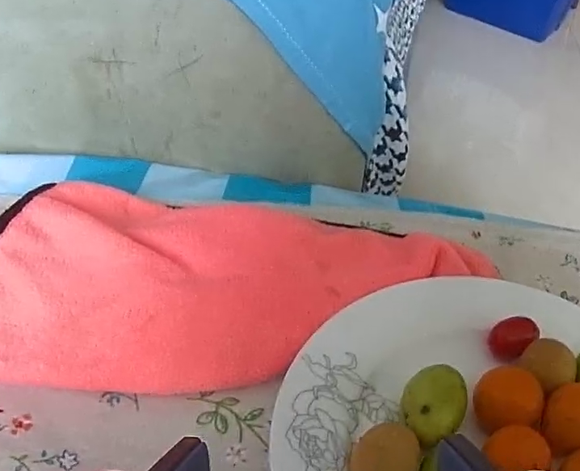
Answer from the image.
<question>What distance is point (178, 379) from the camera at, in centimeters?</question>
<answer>About 25.2 centimeters.</answer>
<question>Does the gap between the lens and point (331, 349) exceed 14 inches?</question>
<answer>No</answer>
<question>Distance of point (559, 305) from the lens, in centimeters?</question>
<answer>Around 29.3 centimeters.</answer>
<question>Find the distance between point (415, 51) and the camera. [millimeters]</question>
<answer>About 1395 millimeters.</answer>
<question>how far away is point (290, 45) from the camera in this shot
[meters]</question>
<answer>It's about 0.339 meters away.</answer>
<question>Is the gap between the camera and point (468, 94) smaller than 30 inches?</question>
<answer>No</answer>
